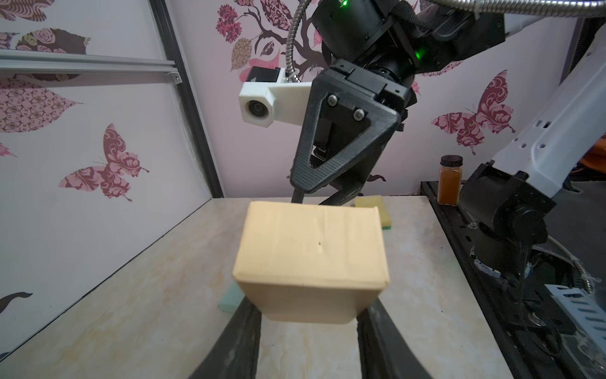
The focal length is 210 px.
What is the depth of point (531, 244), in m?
0.269
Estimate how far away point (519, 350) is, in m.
0.254
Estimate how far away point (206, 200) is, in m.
0.808
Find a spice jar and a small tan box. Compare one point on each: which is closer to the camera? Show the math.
Spice jar: pixel (451, 170), depth ≈ 51.3 cm
Small tan box: pixel (312, 274), depth ≈ 6.5 cm
Compare the depths: 6.5 < 51.3
Closer to the camera: small tan box
